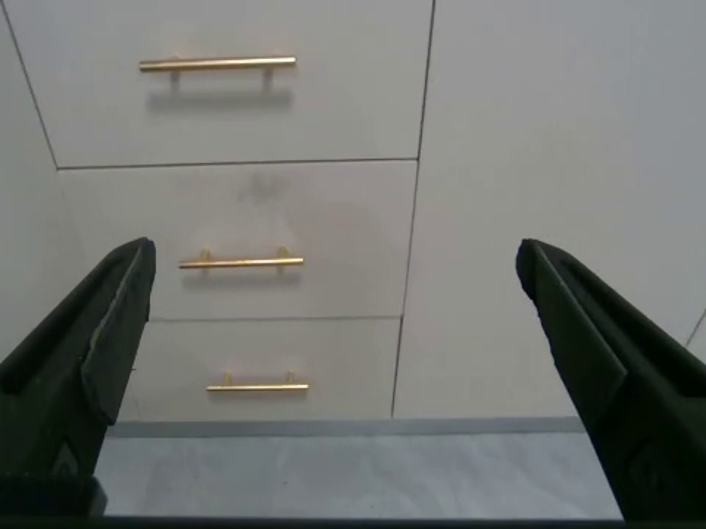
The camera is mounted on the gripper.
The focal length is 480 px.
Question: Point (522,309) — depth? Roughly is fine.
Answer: ~707 millimetres.

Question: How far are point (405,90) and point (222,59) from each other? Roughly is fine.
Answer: ~188 millimetres.

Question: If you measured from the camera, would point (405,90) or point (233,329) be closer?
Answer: Point (405,90).

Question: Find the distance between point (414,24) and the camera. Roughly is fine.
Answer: ~471 millimetres.

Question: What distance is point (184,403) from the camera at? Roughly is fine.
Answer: ~768 millimetres.

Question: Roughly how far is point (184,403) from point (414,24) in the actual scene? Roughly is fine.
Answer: ~641 millimetres.

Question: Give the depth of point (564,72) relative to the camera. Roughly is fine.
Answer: ~516 millimetres.

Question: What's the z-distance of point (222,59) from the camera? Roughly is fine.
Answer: ~462 millimetres.

